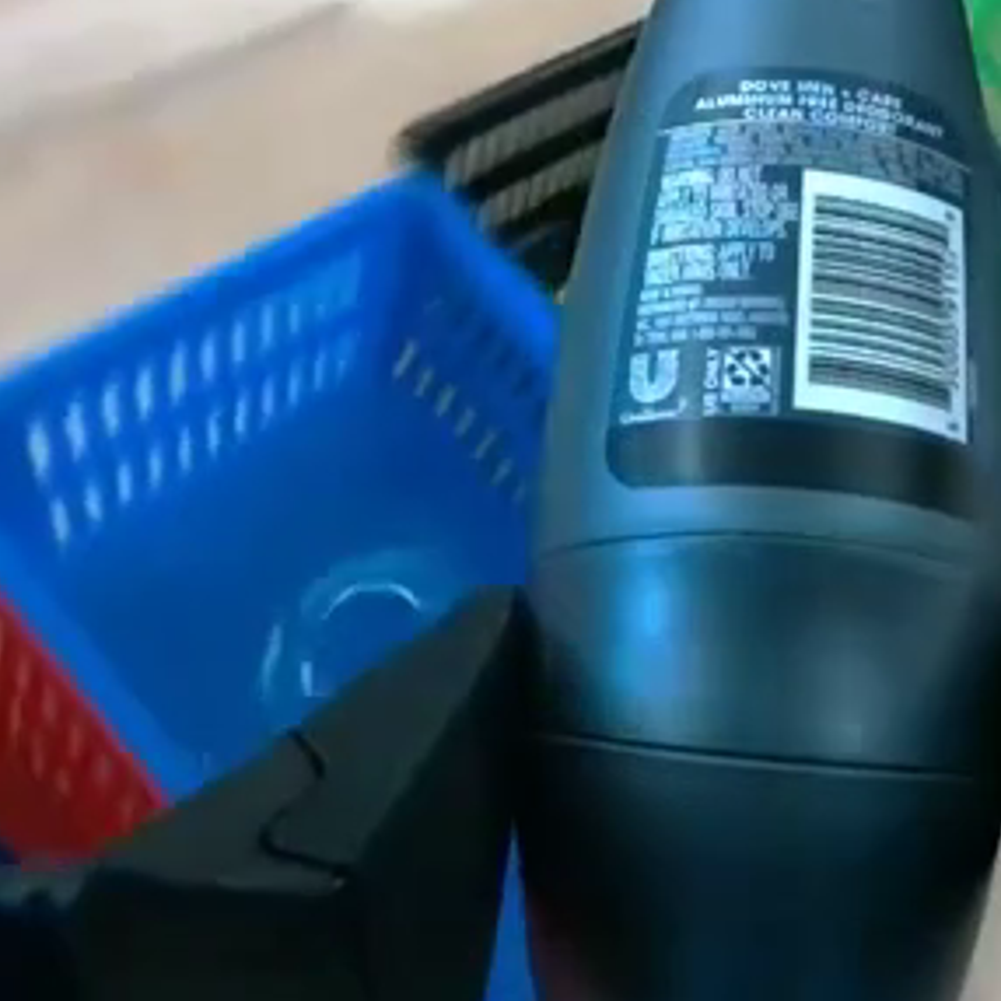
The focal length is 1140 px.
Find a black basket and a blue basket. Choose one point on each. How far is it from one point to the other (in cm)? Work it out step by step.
Black basket: pixel (509, 145), depth ≈ 27.5 cm
Blue basket: pixel (229, 484), depth ≈ 25.0 cm
Offset across the image ≈ 10.1 cm
Depth offset = 27.5 - 25.0 = 2.5 cm
Straight-line distance = √(offset across the image² + depth offset²) = √(10.1² + 2.5²) = 10.4 cm
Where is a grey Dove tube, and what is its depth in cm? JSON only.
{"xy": [771, 568], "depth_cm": 8.5}
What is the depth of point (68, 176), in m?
0.28
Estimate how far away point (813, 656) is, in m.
0.08
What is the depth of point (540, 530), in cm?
9.9
